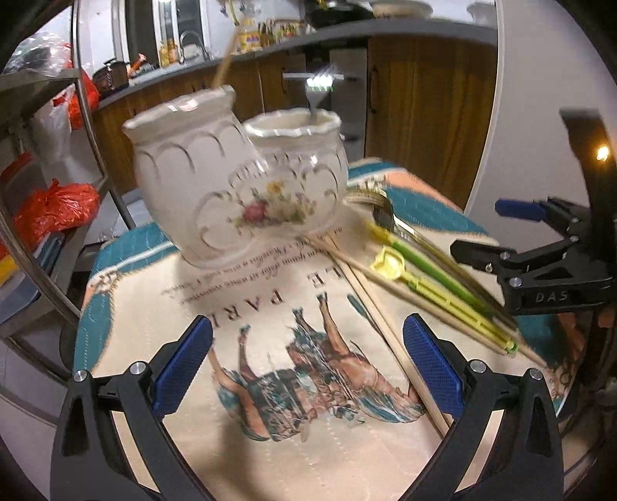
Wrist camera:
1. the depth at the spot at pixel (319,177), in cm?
approx. 16.7 cm
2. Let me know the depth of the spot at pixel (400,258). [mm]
approx. 175 mm
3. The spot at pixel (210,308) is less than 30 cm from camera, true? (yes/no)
yes
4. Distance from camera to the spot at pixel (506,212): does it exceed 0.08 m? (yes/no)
yes
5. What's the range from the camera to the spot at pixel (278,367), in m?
approx. 0.130 m
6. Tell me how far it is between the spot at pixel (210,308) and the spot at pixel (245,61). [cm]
approx. 160.6 cm
